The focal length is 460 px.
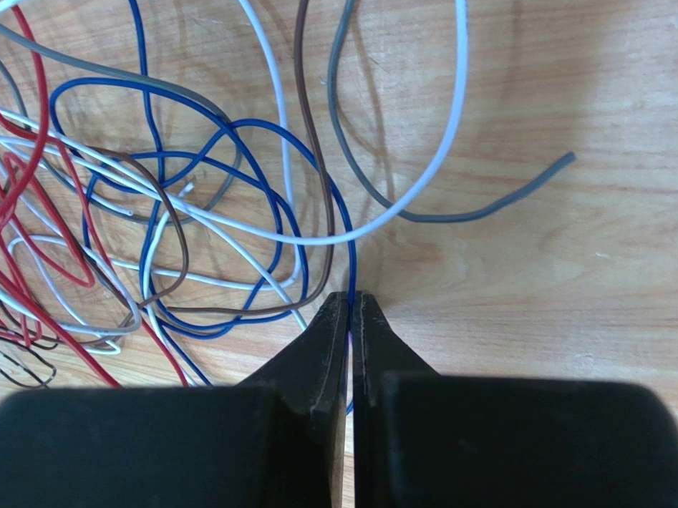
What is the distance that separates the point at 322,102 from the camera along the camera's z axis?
4.79 inches

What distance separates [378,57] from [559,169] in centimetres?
5.1

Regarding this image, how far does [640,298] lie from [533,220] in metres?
0.04

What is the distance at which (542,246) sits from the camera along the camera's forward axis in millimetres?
120

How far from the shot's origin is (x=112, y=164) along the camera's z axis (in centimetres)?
15.4

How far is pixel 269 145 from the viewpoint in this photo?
0.441 ft

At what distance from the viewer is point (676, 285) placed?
11.2cm

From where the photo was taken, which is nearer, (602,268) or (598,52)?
(598,52)

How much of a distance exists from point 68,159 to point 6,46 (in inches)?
1.58

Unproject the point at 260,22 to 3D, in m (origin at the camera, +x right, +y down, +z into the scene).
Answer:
(-0.020, -0.059, 0.117)

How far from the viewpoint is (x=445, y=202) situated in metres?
0.12

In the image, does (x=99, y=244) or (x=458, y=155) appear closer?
(x=458, y=155)

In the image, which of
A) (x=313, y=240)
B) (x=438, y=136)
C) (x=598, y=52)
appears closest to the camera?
(x=598, y=52)

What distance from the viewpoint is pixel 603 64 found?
0.10m

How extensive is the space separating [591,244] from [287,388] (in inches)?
3.37

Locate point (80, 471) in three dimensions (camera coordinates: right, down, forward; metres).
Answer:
(-0.017, 0.015, 0.031)

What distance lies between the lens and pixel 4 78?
15.9 cm

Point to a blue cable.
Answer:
(351, 254)
